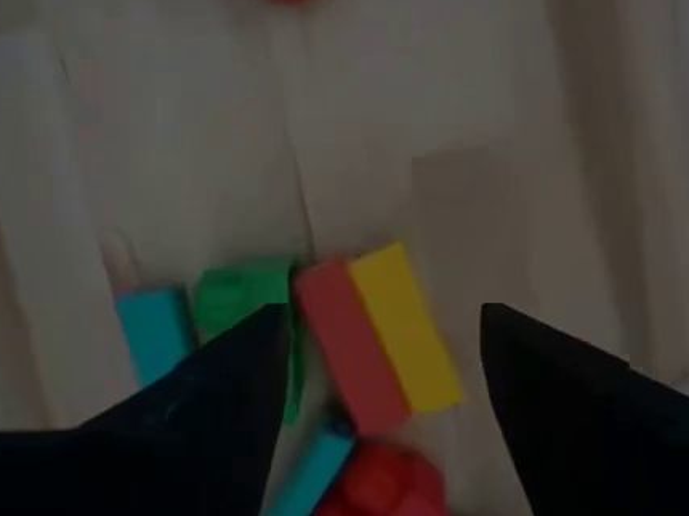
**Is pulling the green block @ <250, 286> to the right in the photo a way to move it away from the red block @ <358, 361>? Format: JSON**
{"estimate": "no"}

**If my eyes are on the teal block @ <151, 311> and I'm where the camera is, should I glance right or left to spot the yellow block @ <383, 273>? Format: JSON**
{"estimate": "right"}

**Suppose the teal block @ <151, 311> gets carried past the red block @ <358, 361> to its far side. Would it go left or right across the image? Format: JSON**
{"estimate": "right"}

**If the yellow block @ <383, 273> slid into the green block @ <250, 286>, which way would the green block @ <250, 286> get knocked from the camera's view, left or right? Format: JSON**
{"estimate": "left"}

